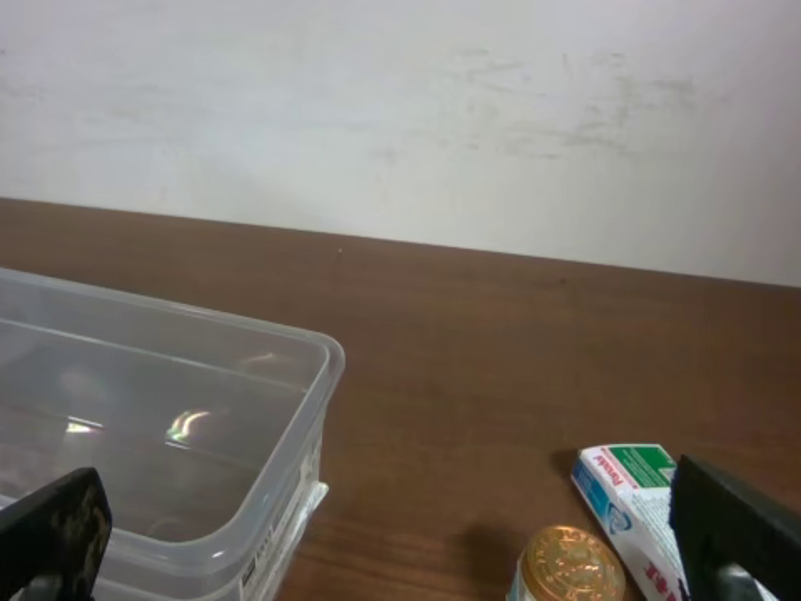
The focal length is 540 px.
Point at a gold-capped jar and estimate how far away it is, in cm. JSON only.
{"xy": [569, 570], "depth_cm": 21.9}
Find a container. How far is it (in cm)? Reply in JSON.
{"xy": [169, 393], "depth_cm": 30.7}
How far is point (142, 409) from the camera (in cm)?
31.8
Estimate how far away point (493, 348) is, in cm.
45.4
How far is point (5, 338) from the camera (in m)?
0.32
